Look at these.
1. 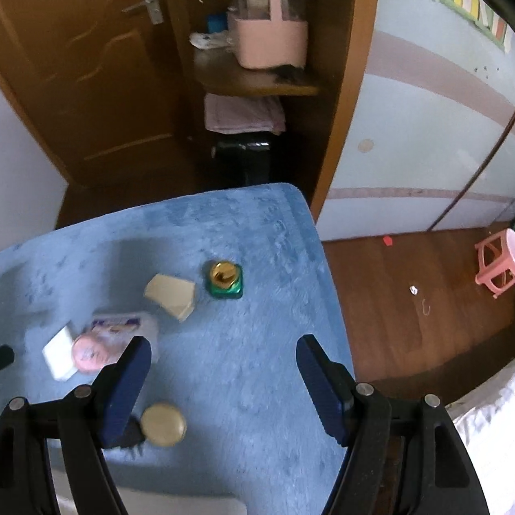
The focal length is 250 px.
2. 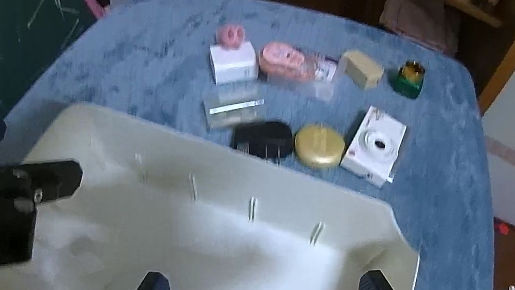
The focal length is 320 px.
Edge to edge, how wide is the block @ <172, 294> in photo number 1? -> Around 4.1 cm across.
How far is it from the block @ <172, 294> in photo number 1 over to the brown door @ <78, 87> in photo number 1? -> They're about 112.2 cm apart.
